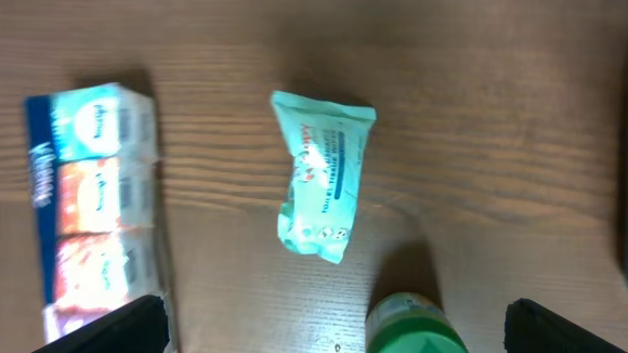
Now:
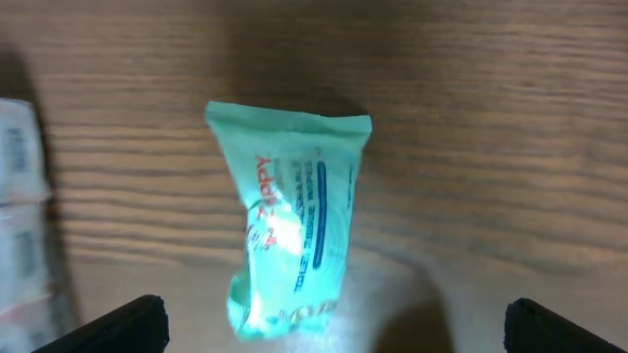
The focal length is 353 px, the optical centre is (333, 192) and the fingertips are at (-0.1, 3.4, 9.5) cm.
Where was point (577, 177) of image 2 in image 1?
[521, 152]
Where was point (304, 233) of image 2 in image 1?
[329, 174]
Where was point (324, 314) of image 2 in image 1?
[341, 239]
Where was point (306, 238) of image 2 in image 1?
[331, 178]
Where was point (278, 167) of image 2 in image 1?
[315, 131]
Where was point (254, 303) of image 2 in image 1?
[296, 218]
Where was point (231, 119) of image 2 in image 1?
[287, 104]
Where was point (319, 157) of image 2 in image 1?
[340, 128]
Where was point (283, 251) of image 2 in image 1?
[315, 184]
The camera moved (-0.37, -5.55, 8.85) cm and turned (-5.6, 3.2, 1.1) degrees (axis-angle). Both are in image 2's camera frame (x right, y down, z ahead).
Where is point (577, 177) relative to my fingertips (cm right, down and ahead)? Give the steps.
Same point in image 1: (521, 152)
Lens distortion: small
Without the rotation = (521, 152) rotated by (5.6, -3.2, -1.1) degrees = (498, 115)
Shift in x = 498 − 577 = -79 px
Pixels from centre = 498 − 333 = 165 px
Depth = (focal length × move right − pixels from centre × move ahead) / shift = (353 × (-0.37) − 165 × 8.85) / (-79) = (-130.61 − 1460.25) / (-79) = -1590.86 / (-79) = 20.1 cm
Right of the camera ≈ 14.1 cm
Down from the camera ≈ -0.9 cm
From the fingertips = (right, down, depth) − fingertips = (14.1, -0.9, 20.1) − (-0.1, 3.4, 9.5) = (14.2, -4.3, 10.6) cm
Would closing now pinch that exact spot? no
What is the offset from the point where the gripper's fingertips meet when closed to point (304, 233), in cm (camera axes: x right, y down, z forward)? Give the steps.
Same point in image 1: (329, 174)
Lens distortion: small
Without the rotation = (329, 174) rotated by (5.6, -3.2, -1.1) degrees = (308, 139)
Shift in y = 139 − 233 = -94 px
Pixels from centre = 139 − 192 = -53 px
Depth = (focal length × move down − pixels from centre × move ahead) / shift = (353 × (-5.55) − (-53) × 8.85) / (-94) = (-1959.15 − (-469.05)) / (-94) = -1490.1 / (-94) = 15.9 cm
Right of the camera = (x − centre x) × depth / focal length = (304 − 333) × 15.9 / 353 = -1.3 cm
Down from the camera = (y − centre y) × depth / focal length = (233 − 192) × 15.9 / 353 = 1.8 cm
From the fingertips = (right, down, depth) − fingertips = (-1.3, 1.8, 15.9) − (-0.1, 3.4, 9.5) = (-1.2, -1.6, 6.4) cm
Would closing now pinch that exact spot? no
